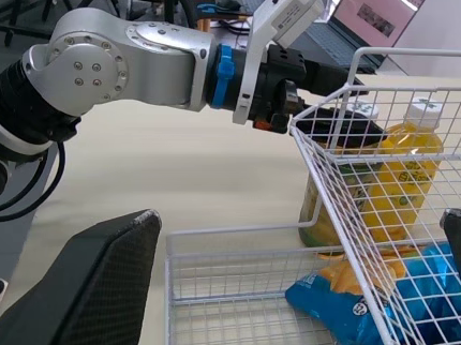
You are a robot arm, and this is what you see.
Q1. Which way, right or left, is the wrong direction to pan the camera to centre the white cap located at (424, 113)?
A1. Left

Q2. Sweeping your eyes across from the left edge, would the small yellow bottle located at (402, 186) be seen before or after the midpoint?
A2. After

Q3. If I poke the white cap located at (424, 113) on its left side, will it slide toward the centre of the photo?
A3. No

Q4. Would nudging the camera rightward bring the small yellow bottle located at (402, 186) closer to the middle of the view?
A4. Yes

